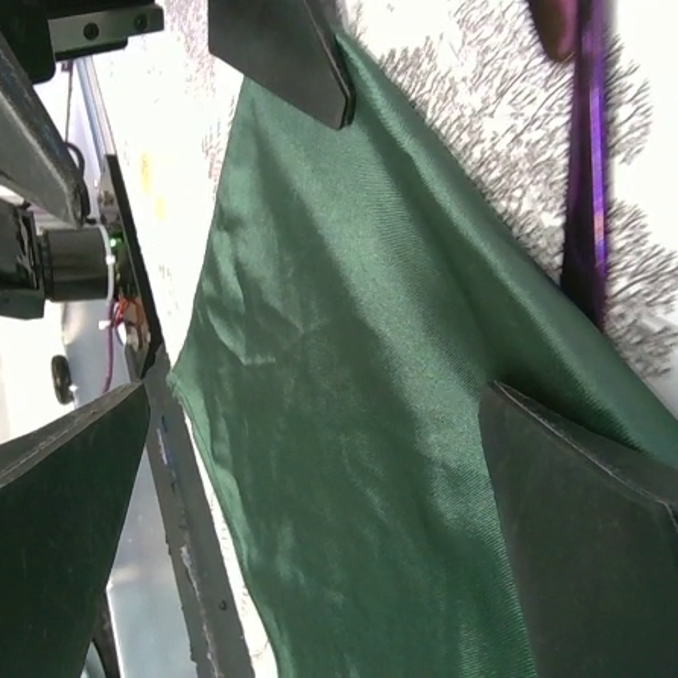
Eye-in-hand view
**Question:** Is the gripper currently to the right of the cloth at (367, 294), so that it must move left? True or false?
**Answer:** false

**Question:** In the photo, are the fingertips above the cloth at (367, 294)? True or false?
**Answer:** false

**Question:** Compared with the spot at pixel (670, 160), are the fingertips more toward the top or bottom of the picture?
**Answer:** bottom

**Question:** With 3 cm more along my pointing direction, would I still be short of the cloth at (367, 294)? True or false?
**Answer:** true

